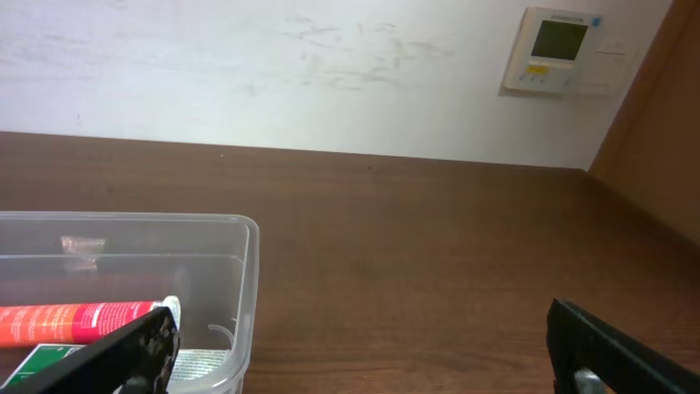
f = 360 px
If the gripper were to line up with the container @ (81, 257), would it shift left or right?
That's left.
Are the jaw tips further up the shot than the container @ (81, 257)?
No.
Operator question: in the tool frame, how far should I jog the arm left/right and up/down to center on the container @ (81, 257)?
You'd move 0.201 meters to the left and 0.081 meters down.
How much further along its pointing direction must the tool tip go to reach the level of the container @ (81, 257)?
0.148 meters from the fingertips.
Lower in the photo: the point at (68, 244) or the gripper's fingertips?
The gripper's fingertips are lower in the photo.
